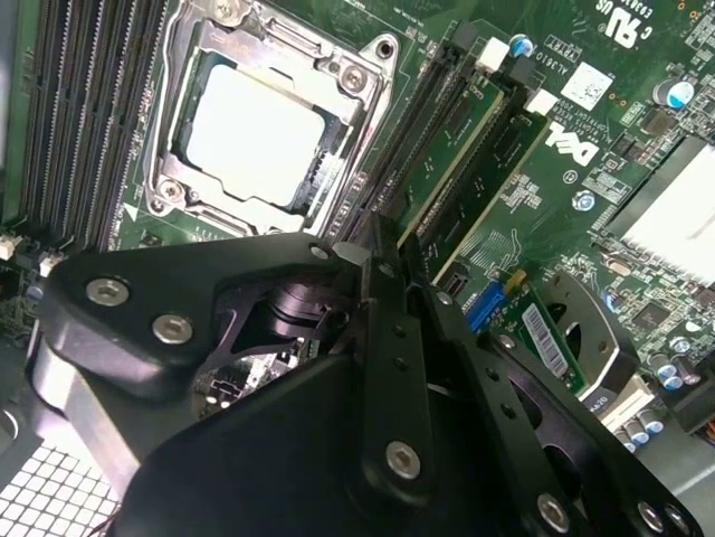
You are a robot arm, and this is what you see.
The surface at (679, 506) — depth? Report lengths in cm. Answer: Looks like 8.7cm.
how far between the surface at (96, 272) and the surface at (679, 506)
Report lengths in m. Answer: It comes to 0.119m.
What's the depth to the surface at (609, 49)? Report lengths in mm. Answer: Somewhere near 144mm.
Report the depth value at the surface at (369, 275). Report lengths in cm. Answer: The depth is 12.2cm.
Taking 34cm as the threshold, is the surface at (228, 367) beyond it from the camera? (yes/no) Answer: no
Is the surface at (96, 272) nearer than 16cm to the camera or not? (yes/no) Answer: yes
